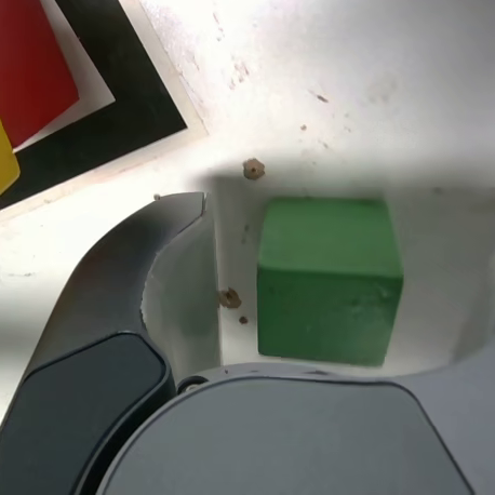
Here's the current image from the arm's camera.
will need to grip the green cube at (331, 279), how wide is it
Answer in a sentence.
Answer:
The real width of the green cube at (331, 279) is roughly 0.038 meters.
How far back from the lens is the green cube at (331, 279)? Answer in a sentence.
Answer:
Measured from the camera, the green cube at (331, 279) is 0.114 meters away.
